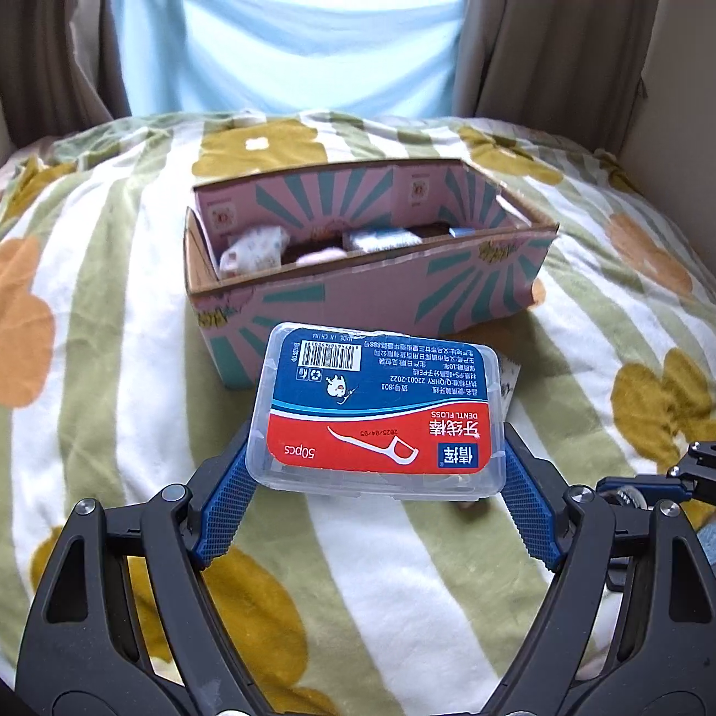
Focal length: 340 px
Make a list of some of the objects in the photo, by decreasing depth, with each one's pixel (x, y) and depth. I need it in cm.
1. white plastic package: [259, 249]; 29.7 cm
2. pink cardboard box: [445, 284]; 25.8 cm

